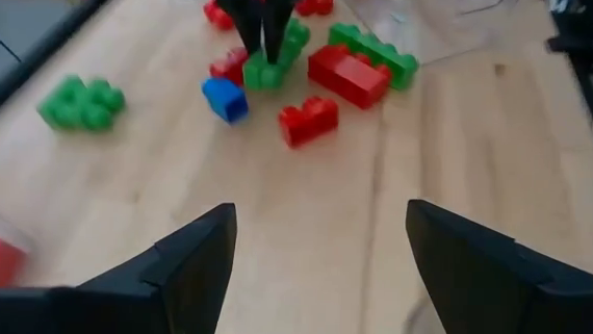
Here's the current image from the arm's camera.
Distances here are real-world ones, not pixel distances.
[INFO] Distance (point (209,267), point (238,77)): 38.7 centimeters
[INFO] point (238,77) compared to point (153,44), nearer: point (238,77)
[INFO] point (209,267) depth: 8.4 centimeters
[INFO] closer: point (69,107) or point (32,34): point (69,107)
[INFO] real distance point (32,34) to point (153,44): 228.0 centimeters
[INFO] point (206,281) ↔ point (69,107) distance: 41.5 centimeters
